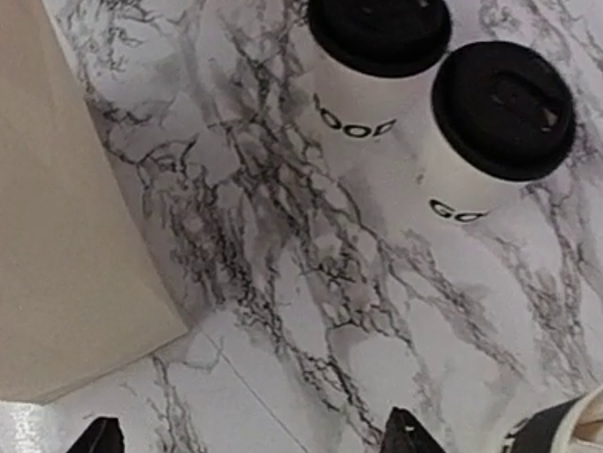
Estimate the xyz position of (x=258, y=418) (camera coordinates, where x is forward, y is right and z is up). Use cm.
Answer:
(32.7, -2.5, -11.9)

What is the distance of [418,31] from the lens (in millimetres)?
292

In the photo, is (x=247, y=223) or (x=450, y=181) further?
(x=247, y=223)

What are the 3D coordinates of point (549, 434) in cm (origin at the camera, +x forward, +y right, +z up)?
(25.9, 13.1, -11.1)

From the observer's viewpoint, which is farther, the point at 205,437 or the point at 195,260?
the point at 195,260

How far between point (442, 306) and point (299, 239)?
0.106 meters

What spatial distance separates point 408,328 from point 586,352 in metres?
0.136

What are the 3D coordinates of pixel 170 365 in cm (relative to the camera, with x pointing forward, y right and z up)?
(33.4, -8.1, -8.9)

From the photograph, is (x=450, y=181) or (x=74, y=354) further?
(x=450, y=181)

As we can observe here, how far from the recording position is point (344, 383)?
339mm

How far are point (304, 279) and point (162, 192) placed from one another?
11.5cm

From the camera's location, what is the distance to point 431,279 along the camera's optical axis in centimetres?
36.8

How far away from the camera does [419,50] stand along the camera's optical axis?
0.293 m

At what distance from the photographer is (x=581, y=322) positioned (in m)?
0.363

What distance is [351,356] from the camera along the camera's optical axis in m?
0.345

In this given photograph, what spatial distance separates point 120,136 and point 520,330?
12.53 inches

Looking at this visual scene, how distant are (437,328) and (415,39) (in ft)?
0.605

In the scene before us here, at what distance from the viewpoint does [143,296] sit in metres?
0.252

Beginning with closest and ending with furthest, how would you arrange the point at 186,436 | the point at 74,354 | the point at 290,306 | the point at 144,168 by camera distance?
1. the point at 74,354
2. the point at 186,436
3. the point at 290,306
4. the point at 144,168

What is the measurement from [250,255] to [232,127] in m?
0.099

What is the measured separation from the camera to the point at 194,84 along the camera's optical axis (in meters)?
0.411

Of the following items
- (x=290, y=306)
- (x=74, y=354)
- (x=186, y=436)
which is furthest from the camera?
(x=290, y=306)

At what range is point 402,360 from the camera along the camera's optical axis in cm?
34.7
